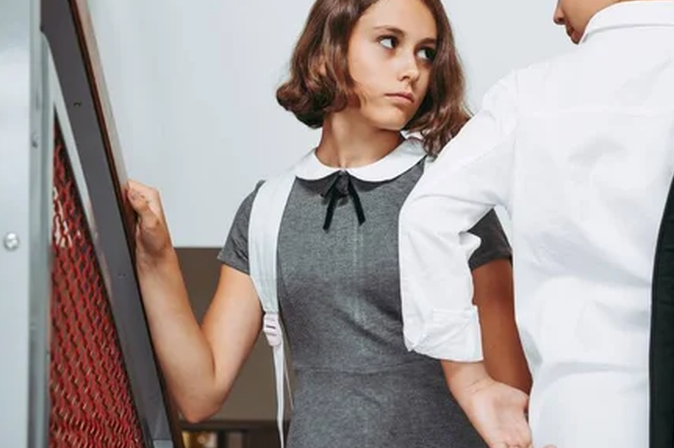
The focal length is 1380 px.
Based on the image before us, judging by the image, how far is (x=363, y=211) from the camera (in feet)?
6.60

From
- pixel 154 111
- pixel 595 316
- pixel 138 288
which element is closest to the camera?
pixel 595 316

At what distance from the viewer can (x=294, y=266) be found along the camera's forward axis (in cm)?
200

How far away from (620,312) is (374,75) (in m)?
0.69

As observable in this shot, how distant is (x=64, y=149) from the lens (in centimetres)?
155

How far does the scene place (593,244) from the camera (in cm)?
150

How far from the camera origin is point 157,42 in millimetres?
3061

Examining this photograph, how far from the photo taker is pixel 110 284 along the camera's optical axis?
1.90m

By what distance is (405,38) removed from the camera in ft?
6.78

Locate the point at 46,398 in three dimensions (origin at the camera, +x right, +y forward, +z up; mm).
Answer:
(-279, 1333, -168)

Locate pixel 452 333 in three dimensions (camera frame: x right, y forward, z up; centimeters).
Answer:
(13, 159, -13)

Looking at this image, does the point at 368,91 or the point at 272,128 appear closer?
the point at 368,91

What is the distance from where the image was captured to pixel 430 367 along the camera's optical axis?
6.36ft

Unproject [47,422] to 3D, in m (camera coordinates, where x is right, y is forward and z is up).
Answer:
(-0.28, 1.34, -0.19)

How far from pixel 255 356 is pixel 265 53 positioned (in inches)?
95.5

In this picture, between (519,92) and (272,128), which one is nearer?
(519,92)

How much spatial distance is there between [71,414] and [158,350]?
1.32 ft

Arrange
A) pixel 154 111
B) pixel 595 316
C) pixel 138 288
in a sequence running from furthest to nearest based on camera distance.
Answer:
pixel 154 111 → pixel 138 288 → pixel 595 316

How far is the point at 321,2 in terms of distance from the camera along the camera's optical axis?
2132mm

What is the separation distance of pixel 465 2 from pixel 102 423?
157 cm

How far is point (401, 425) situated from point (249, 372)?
3.56 m

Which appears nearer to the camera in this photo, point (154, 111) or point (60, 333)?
point (60, 333)

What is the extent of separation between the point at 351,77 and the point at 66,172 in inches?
23.9
